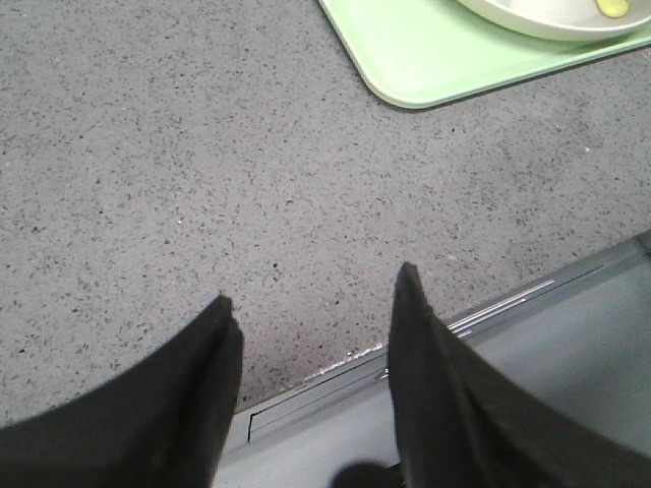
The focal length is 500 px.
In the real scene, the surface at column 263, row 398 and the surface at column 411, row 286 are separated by 15 cm, point to point.
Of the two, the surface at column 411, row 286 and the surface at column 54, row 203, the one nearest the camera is the surface at column 411, row 286.
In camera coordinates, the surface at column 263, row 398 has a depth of 25 cm.
